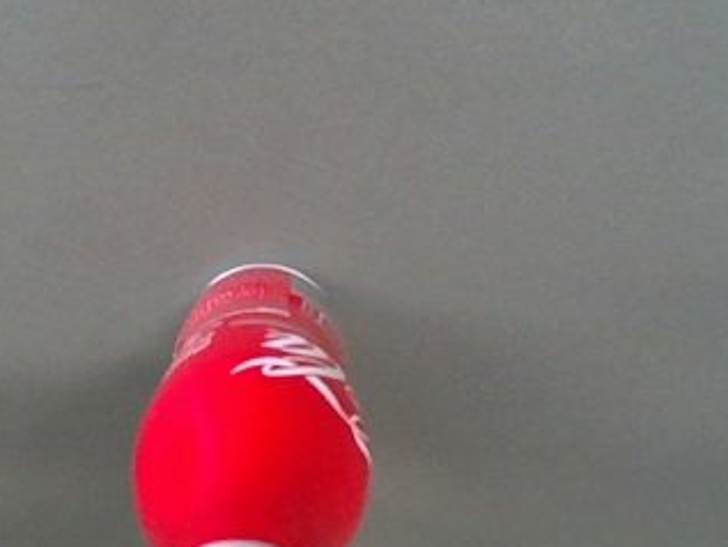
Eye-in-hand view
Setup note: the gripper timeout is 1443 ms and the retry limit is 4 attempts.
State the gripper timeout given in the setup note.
The gripper timeout is 1443 ms.
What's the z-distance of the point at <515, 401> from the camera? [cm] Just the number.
30.0
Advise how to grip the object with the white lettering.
Close the gripper gently around its rounded sides, without squeezing hard enough to dent it.
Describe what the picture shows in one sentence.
A shiny red bottle-like container with white script lettering is seen close up against a plain grey surface, cut off by the bottom edge of the photo.
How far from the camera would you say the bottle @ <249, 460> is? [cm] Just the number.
14.3
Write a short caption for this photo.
Red container on plain grey
